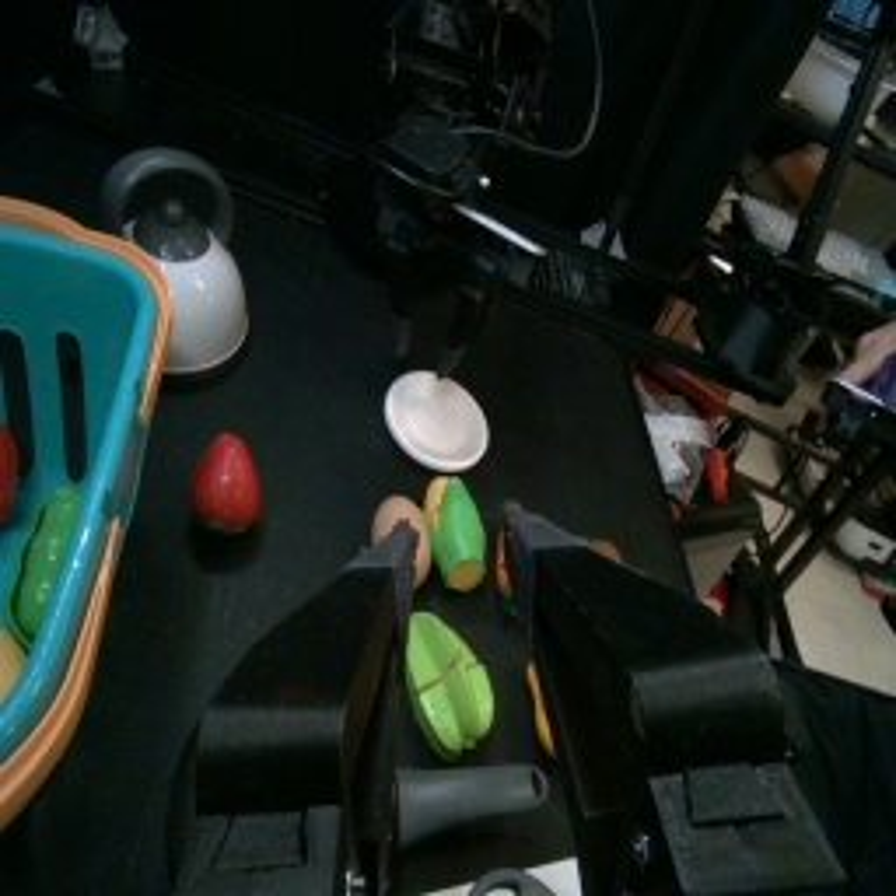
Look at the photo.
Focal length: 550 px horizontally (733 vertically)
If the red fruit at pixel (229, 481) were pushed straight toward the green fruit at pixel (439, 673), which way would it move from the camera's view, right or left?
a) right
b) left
a) right
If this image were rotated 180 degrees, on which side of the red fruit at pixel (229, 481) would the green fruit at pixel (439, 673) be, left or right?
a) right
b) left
b) left
